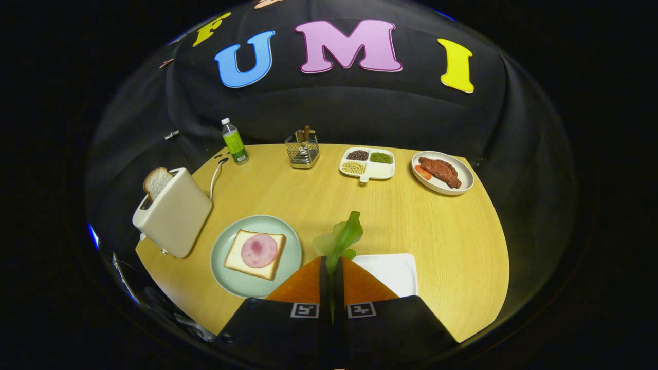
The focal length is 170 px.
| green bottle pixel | <234, 141> |
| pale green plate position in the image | <229, 246> |
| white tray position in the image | <394, 272> |
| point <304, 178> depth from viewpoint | 19.1in |
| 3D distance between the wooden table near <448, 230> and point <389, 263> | 6.4in |
